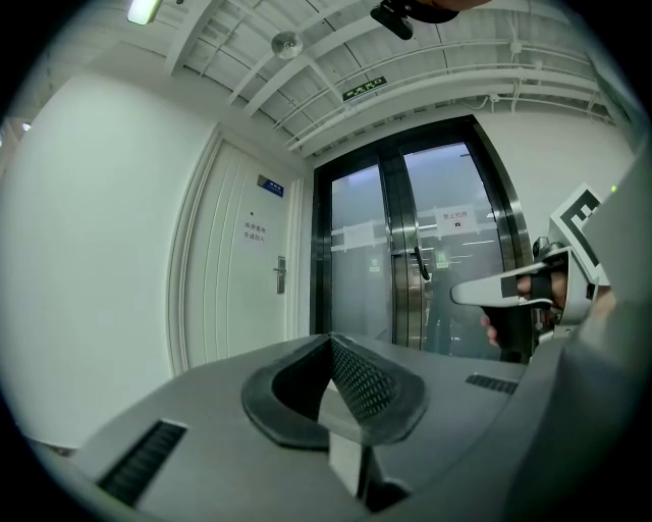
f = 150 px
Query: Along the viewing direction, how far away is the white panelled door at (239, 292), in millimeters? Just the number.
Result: 1043
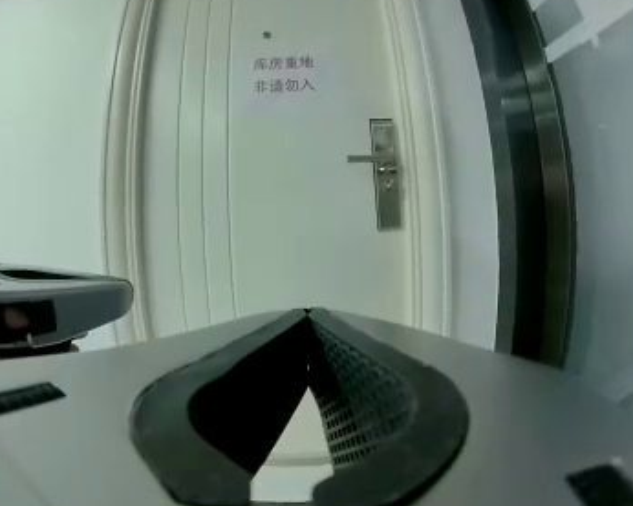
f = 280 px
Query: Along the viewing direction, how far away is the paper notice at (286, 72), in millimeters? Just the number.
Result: 712
